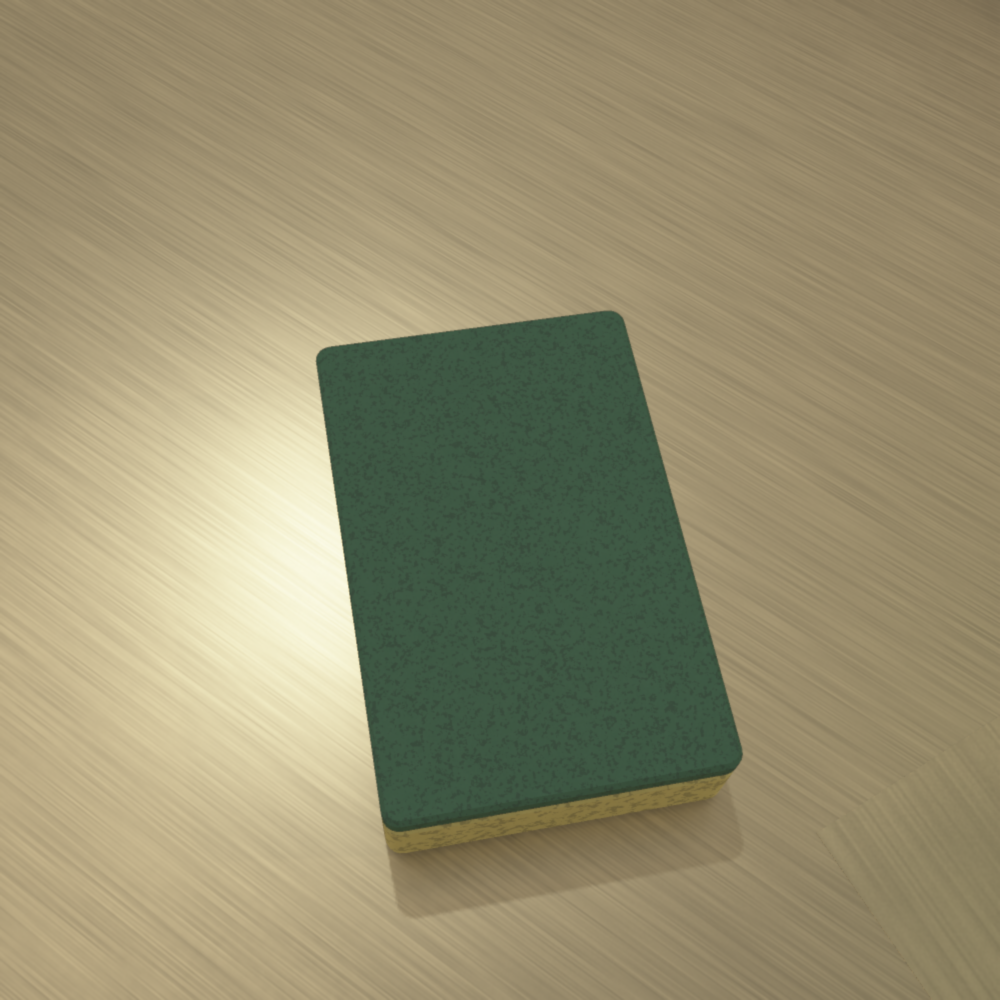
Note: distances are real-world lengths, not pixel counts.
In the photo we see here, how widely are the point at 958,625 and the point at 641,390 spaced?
93 mm

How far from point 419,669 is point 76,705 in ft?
0.27

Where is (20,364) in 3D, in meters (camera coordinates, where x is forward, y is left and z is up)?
(0.326, 0.121, 0.034)

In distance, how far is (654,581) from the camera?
0.28m

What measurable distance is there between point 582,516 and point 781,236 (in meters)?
0.12

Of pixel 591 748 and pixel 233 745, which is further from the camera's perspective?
pixel 233 745

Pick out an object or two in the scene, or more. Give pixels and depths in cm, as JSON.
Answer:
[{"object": "sponge", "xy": [518, 583], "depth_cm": 27.5}]

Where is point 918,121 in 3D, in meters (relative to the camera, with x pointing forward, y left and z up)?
(0.376, -0.122, 0.110)

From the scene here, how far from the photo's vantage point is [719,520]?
0.31 m

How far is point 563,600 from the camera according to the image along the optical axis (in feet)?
0.90

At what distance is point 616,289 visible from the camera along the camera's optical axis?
0.34 m

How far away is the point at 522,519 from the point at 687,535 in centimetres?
5.0

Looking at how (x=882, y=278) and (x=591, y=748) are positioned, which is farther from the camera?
(x=882, y=278)

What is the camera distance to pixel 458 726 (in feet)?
0.85

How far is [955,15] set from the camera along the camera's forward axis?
39.7cm

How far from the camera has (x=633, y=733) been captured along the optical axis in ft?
0.86

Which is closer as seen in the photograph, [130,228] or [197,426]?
[197,426]

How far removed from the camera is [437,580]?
275 millimetres
